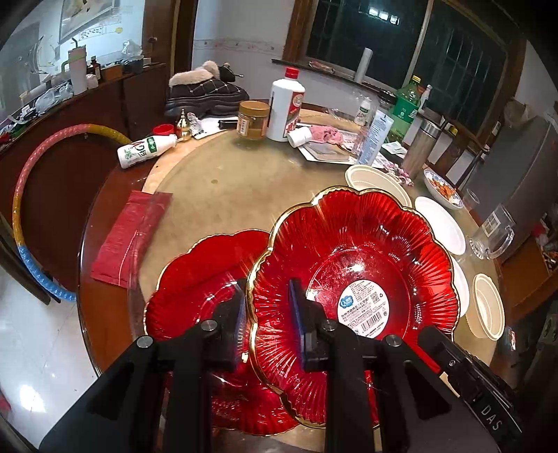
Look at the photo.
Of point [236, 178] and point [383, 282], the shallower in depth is point [383, 282].
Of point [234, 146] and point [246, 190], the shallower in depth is point [246, 190].
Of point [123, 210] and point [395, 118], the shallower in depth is point [123, 210].
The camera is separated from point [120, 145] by 36.2 in.
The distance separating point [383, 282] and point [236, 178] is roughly 13.4 in.
